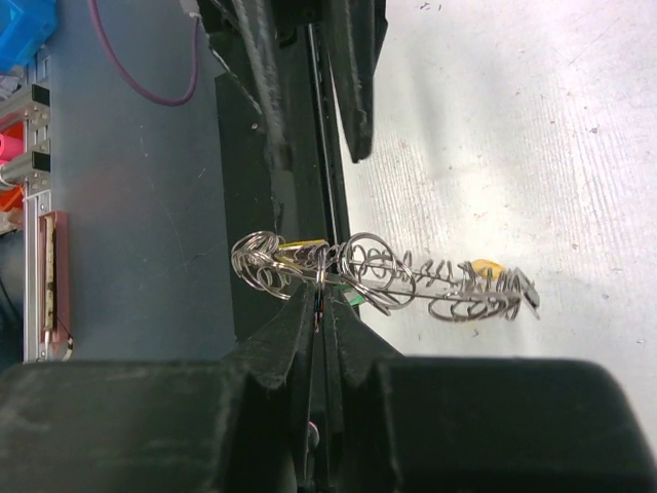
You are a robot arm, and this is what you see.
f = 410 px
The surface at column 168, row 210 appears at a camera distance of 0.54 m.
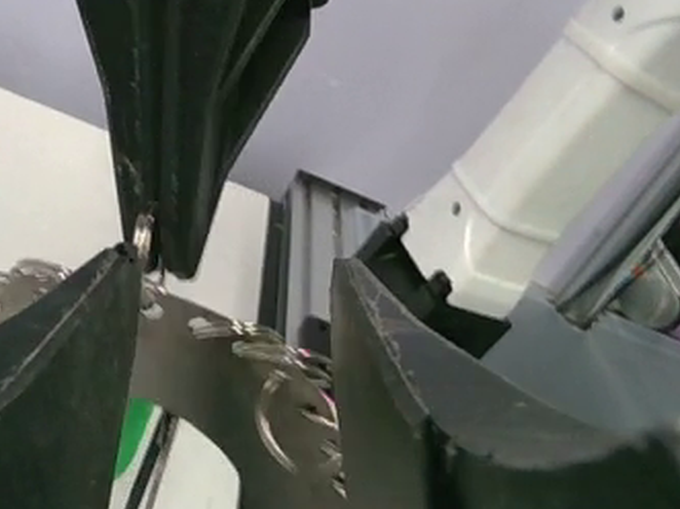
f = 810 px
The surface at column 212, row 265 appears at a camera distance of 0.60 m.
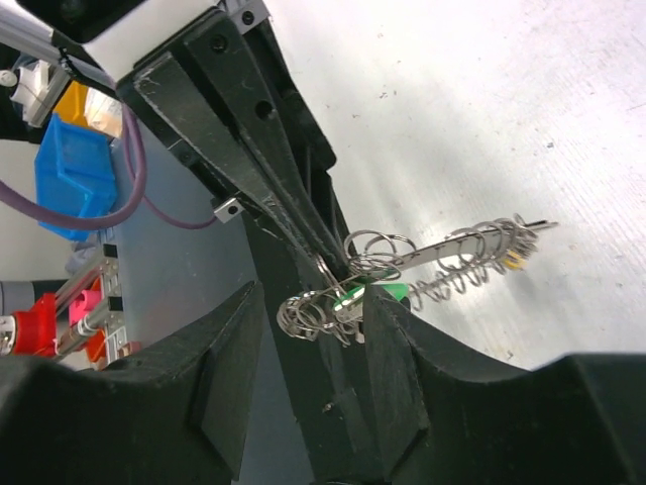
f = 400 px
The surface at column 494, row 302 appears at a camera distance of 0.36 m.
